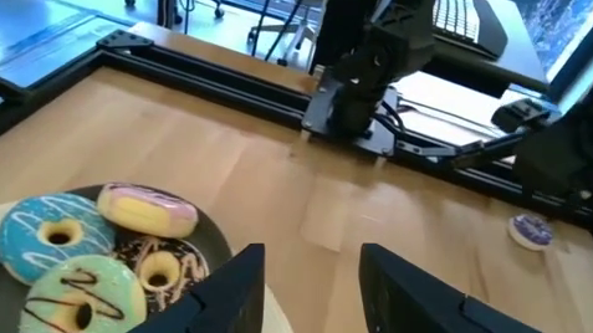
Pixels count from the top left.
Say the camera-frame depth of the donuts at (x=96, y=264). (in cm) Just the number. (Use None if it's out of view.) 25.6
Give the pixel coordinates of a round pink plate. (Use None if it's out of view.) None
